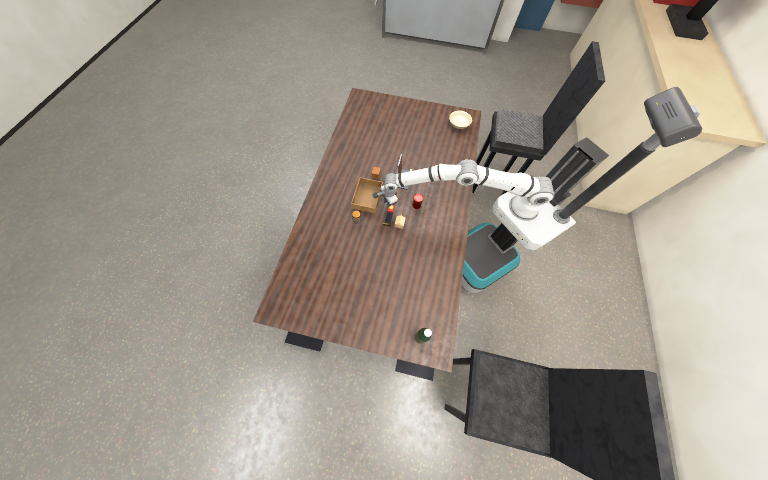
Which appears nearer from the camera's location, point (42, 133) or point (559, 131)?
point (559, 131)

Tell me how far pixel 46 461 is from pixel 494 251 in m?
3.354

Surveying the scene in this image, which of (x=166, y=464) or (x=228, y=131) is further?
(x=228, y=131)

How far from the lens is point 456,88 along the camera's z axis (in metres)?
3.346

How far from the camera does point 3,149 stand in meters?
2.786

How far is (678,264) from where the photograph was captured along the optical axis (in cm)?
208.5

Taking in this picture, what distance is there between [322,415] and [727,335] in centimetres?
266.3

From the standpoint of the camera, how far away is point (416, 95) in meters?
3.276

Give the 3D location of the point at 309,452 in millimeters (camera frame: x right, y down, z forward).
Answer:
(-494, 1410, 1790)

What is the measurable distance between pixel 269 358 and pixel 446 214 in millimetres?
1663

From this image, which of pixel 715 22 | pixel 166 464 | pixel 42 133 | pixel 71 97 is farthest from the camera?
pixel 71 97

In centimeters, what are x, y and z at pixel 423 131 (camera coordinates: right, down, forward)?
(28.0, -77.0, 191.4)

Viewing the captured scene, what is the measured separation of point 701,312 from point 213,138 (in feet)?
14.637

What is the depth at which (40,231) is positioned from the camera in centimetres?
241.1

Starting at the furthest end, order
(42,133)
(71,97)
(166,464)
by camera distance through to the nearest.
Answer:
(71,97)
(42,133)
(166,464)

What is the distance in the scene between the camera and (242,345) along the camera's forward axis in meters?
2.056

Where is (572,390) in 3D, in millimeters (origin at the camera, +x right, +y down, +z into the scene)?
(837, 668, 1198)

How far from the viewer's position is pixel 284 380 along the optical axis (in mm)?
1964

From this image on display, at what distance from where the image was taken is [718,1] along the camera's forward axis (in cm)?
223.3

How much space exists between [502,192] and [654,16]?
1.865m

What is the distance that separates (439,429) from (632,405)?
1.292m

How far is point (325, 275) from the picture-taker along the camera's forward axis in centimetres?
145.5

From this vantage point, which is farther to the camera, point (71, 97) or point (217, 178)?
point (71, 97)
